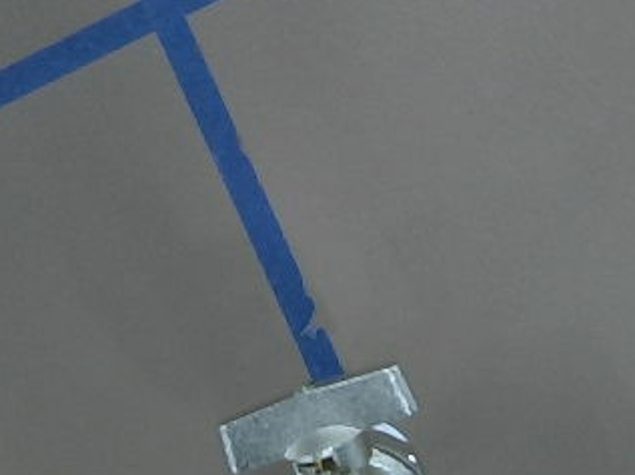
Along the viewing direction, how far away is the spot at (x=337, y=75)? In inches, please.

About 10.7 in.

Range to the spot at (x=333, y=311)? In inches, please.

About 11.1 in.

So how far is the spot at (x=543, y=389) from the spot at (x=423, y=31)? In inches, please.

About 4.4 in.

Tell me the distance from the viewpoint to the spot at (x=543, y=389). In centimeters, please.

About 27.9 cm.

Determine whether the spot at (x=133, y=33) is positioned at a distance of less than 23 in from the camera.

Yes.

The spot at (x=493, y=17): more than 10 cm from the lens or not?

Yes.

